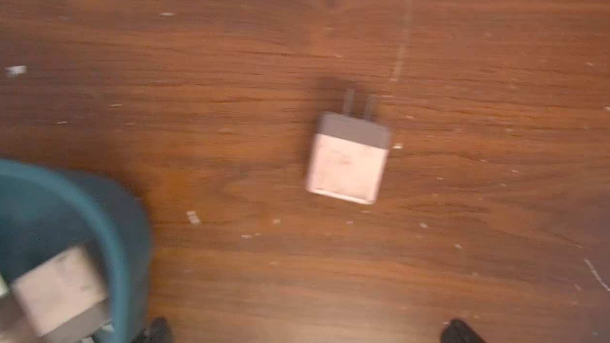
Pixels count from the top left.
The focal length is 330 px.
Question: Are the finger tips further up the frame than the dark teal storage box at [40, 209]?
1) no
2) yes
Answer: 1

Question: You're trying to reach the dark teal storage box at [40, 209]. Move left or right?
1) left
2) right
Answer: 1

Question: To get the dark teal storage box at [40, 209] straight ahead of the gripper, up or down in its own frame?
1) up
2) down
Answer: 2

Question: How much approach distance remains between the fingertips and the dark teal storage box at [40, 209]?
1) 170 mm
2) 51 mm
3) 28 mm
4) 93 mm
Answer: 4

